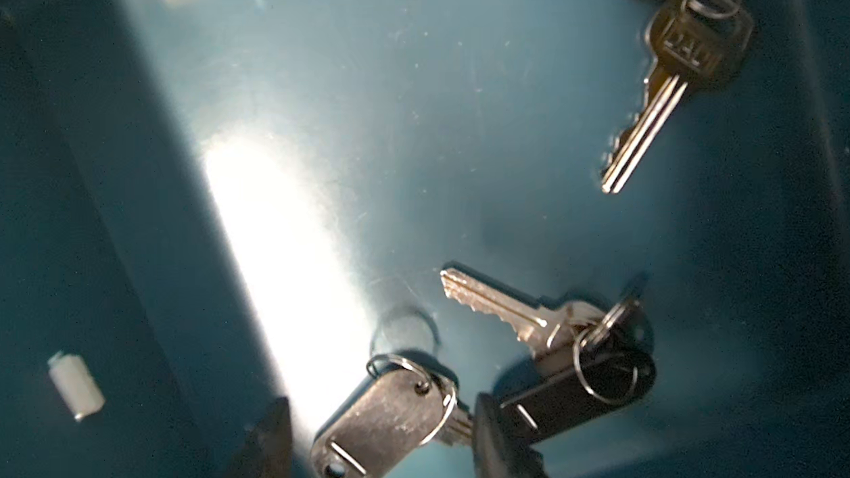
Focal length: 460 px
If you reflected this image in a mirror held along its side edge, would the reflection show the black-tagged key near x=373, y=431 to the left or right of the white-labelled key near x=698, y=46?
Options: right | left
right
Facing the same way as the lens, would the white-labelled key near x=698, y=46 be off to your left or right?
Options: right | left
right
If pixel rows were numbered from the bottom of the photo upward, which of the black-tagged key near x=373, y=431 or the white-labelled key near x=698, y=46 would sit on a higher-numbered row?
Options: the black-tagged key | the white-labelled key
the white-labelled key
